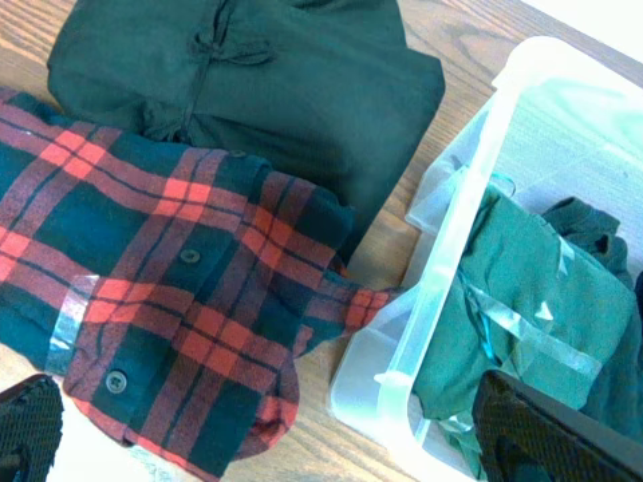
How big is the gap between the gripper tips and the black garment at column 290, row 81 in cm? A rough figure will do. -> Approx. 28 cm
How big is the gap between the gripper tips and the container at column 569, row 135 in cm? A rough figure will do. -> Approx. 33 cm
